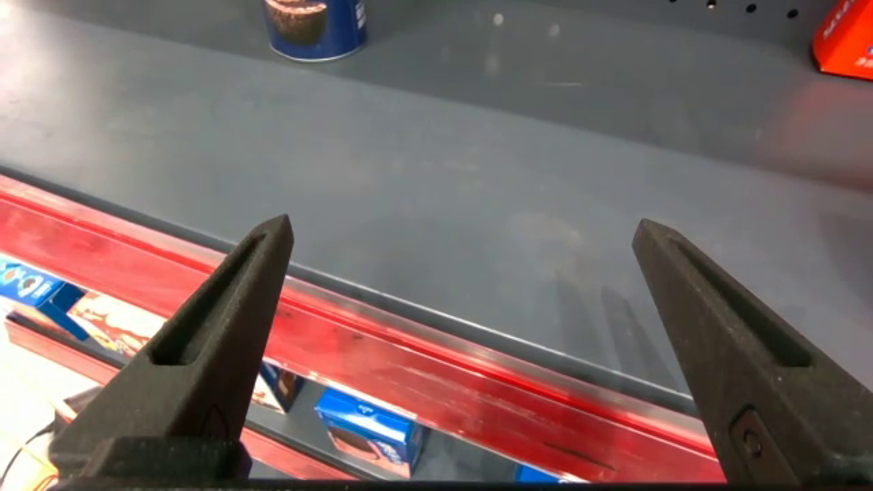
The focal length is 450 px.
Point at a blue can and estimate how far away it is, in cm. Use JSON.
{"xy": [317, 29], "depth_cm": 25.6}
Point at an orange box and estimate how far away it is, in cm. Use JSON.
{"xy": [843, 36], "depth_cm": 25.9}
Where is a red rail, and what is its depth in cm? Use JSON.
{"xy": [598, 437], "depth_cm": 15.1}
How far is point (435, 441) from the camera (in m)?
0.497
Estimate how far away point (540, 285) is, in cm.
16.7
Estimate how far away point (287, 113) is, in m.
0.235
